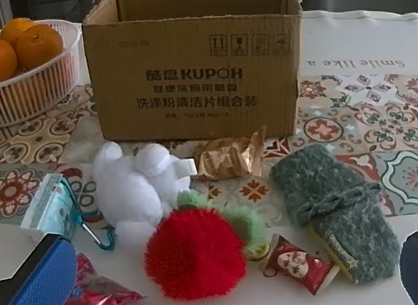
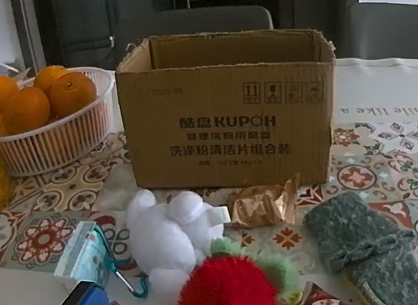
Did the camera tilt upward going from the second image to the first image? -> No
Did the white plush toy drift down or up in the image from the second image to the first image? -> Up
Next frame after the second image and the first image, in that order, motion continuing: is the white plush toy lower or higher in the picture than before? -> Higher
